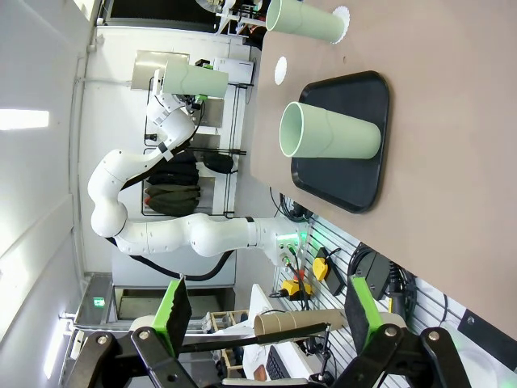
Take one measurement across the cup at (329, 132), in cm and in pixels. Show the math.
Real size ≈ 7.2 cm
Edges: (329, 157), (330, 112)
Apparent size = √((330 - 329)² + (157 - 112)²) = 45 px
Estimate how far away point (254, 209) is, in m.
3.793
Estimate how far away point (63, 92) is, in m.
3.138
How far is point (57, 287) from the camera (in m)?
3.263
